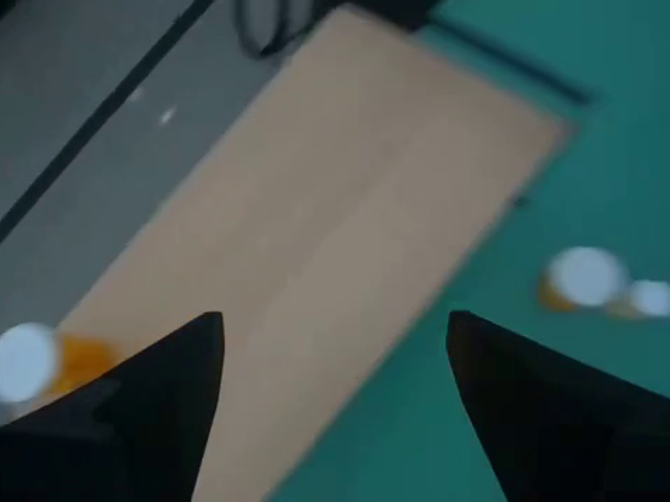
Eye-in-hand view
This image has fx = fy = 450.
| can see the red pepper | No |
